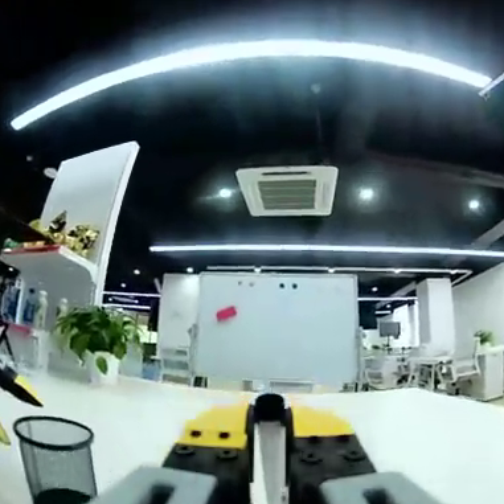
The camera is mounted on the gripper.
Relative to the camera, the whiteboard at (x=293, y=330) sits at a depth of 4.8 ft.
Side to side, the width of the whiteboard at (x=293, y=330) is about 1.9 ft.
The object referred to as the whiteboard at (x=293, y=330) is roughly 2.9 ft long.
